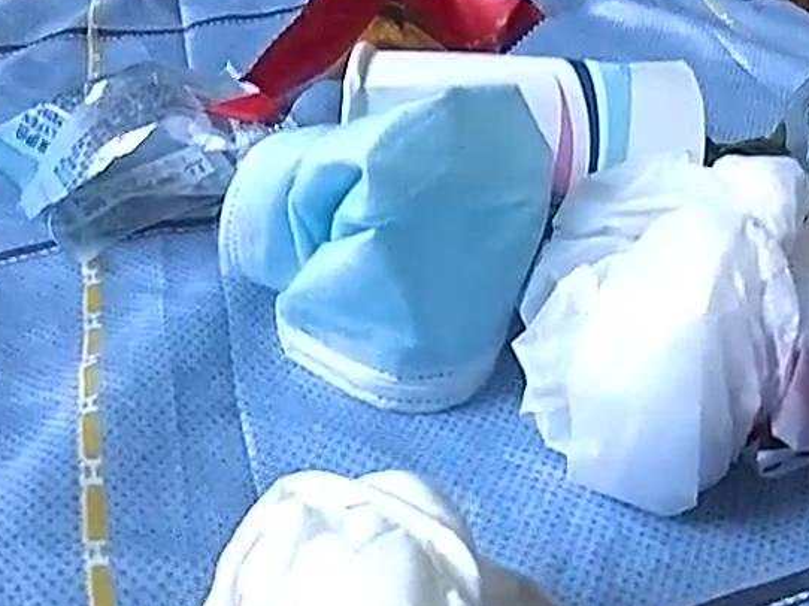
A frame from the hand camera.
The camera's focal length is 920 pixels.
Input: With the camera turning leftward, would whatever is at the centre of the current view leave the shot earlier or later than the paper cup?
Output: later
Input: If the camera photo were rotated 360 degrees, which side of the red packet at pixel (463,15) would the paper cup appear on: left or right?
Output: right
